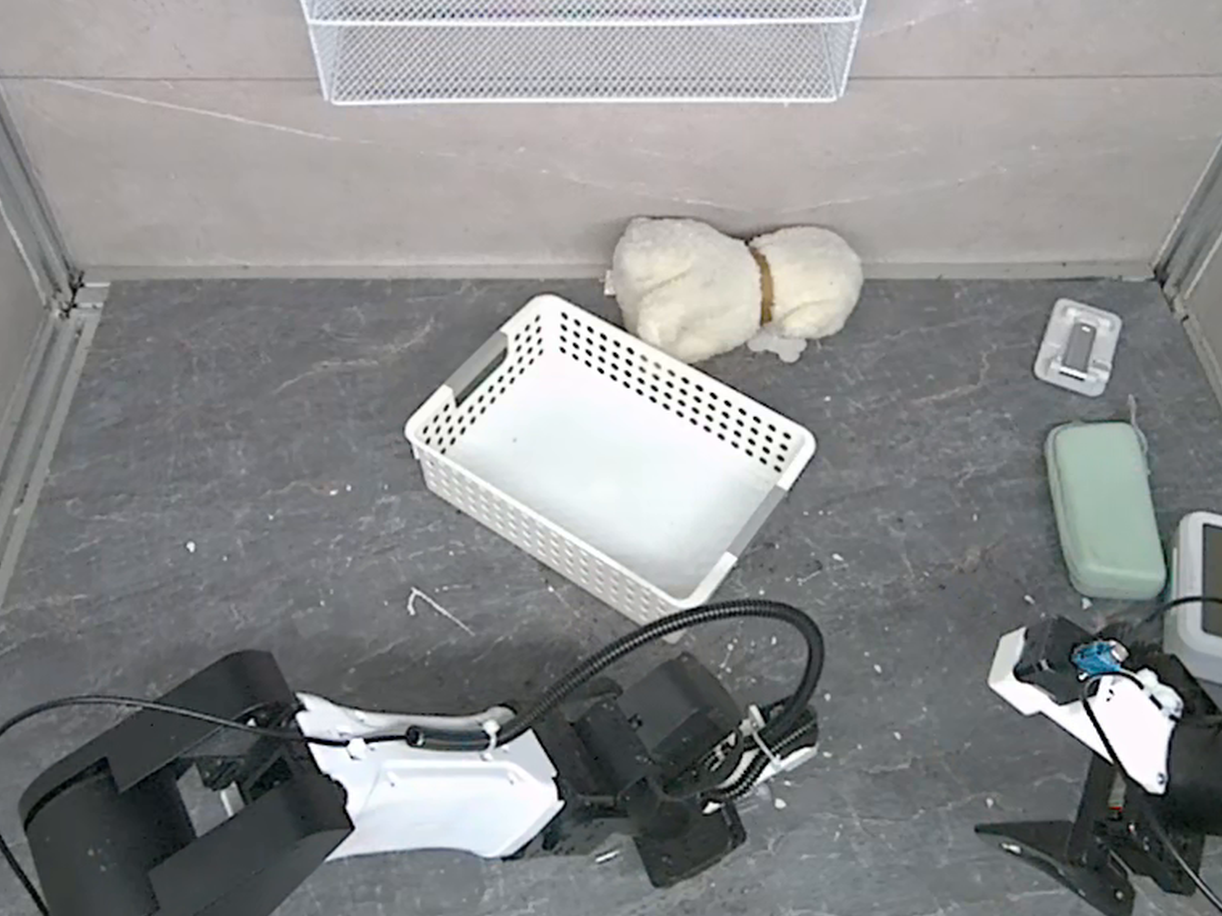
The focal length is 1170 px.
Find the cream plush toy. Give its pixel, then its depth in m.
(696, 290), 1.088 m
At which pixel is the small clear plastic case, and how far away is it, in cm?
(1081, 337), 115.9 cm
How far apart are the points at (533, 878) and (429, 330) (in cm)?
54.5
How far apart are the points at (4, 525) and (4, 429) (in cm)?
15.0
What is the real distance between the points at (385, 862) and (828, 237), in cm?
69.1
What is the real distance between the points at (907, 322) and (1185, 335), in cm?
32.0
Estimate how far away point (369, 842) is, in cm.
53.9
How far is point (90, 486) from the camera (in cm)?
107.1
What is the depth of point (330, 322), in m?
1.199
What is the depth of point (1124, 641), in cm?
63.2
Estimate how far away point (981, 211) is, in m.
1.213
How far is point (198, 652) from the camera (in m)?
0.970
